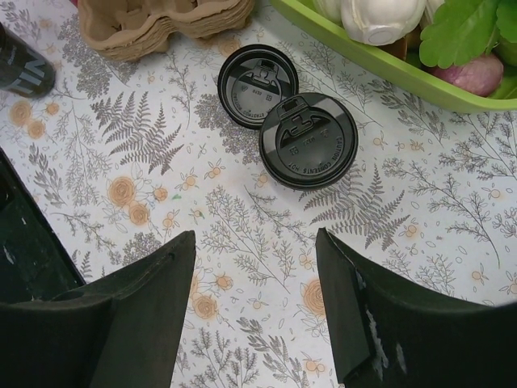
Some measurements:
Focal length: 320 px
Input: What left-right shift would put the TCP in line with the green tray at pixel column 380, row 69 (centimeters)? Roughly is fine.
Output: Right: 13 cm
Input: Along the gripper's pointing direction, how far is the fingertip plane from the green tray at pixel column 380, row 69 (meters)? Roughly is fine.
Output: 0.24 m
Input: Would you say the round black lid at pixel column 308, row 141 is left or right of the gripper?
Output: Right
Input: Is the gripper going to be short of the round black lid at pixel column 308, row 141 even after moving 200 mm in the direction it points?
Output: No
